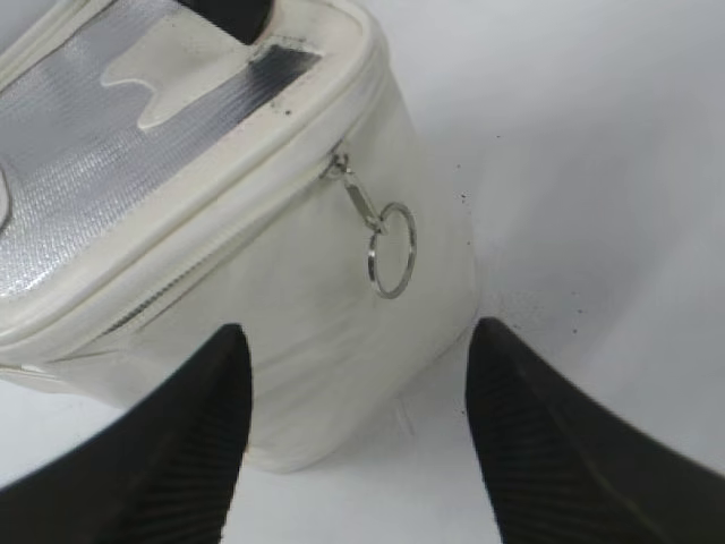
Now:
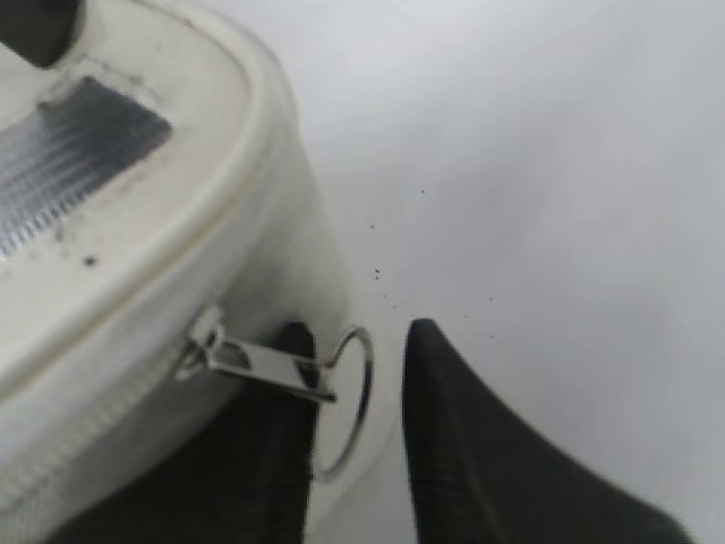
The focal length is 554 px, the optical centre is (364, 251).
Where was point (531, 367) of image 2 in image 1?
[576, 262]
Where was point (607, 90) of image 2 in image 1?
[643, 50]
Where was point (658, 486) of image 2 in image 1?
[676, 338]
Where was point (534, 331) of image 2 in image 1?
[579, 236]
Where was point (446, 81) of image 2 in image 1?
[511, 57]
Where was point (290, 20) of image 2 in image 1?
[386, 26]
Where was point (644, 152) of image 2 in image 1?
[672, 95]
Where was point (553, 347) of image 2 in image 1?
[594, 246]
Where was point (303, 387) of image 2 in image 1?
on the gripper
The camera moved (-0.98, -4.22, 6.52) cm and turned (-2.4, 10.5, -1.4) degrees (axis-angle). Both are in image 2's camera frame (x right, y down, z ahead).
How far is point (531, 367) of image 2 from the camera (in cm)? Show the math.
In image 1: (576, 262)
Lens distortion: small
With the camera's turn undone = (576, 262) rotated by (2.4, -10.5, 1.4) degrees = (466, 242)
Disparity in y = 242 − 367 = -125 px
Pixels from centre = 242 − 251 = -9 px
Depth = (focal length × move down − pixels from centre × move ahead) ÷ disparity = (554 × (-4.22) − (-9) × 6.52) ÷ (-125) = (-2337.88 − (-58.68)) ÷ (-125) = -2279.2 ÷ (-125) = 18.2 cm
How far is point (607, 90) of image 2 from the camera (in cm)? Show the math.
In image 1: (643, 50)
Lens distortion: small
With the camera's turn undone = (643, 50) rotated by (2.4, -10.5, 1.4) degrees = (533, 44)
Disparity in x = 533 − 607 = -74 px
Pixels from centre = 533 − 364 = 169 px
Depth = (focal length × move right − pixels from centre × move ahead) ÷ disparity = (554 × (-0.98) − 169 × 6.52) ÷ (-74) = (-542.92 − 1101.88) ÷ (-74) = -1644.8 ÷ (-74) = 22.2 cm
